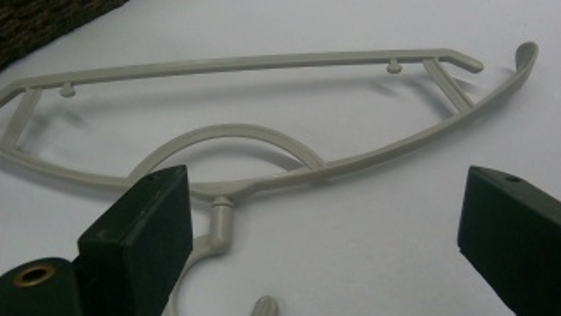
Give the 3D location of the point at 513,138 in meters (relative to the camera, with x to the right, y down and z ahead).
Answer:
(0.149, -0.013, 0.234)

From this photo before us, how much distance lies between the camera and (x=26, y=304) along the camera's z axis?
56 millimetres

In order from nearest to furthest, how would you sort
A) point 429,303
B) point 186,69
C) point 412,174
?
point 429,303
point 412,174
point 186,69

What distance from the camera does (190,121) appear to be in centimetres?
27.1

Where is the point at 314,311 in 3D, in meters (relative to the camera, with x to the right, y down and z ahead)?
(0.017, 0.077, 0.182)

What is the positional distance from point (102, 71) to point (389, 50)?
22.3 centimetres

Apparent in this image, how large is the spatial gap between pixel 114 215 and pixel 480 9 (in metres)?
0.345

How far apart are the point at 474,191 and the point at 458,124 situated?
0.166 metres

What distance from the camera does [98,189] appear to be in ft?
0.791

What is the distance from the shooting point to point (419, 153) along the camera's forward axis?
23.4 centimetres

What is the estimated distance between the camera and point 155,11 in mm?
362

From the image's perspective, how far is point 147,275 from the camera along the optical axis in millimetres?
72

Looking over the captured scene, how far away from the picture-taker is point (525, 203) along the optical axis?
0.249 feet

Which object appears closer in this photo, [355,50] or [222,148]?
[222,148]

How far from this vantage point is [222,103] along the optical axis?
278 mm

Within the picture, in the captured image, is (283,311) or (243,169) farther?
(243,169)

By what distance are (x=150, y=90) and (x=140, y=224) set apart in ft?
0.801
